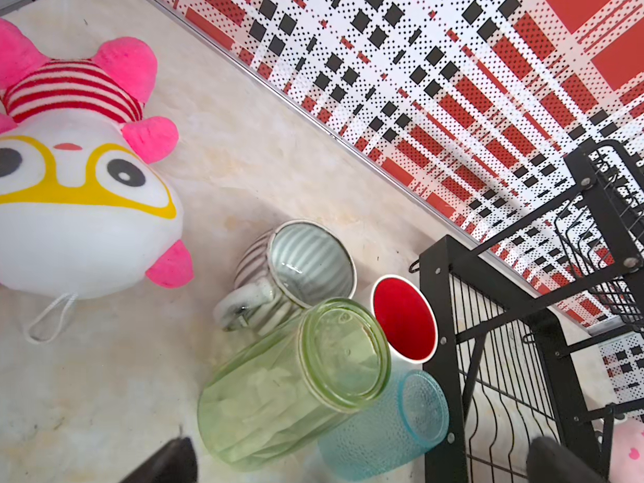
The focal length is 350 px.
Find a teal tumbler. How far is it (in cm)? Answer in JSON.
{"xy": [400, 427], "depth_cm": 25.8}
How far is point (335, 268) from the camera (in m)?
0.328
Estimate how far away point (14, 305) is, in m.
0.223
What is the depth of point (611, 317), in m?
0.877
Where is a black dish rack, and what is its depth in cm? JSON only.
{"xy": [504, 371], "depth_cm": 50.8}
